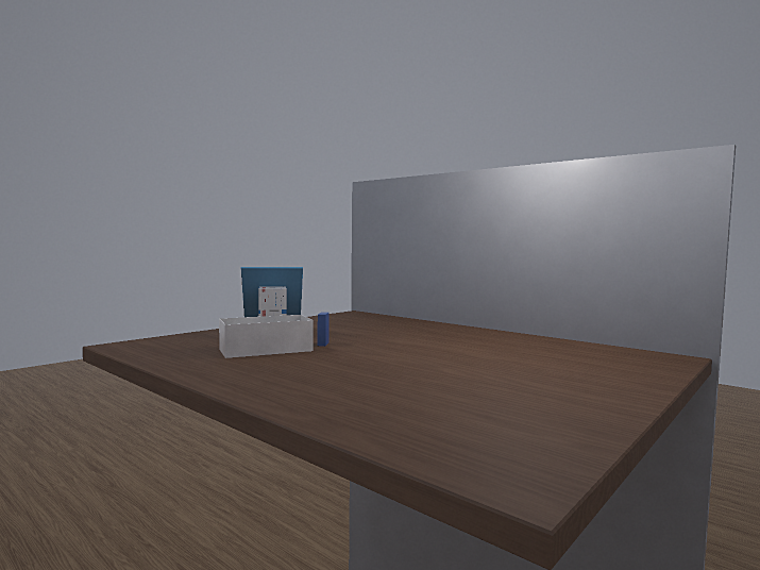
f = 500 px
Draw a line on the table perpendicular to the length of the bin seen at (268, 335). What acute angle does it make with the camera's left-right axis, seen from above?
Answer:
65°.
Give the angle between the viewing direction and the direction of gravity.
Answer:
85°.
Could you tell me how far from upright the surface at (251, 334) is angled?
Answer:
0°.
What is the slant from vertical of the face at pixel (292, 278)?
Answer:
40°.
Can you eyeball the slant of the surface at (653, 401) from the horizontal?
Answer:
0°.
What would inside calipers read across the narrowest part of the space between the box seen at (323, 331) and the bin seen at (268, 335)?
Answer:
0.022 m.
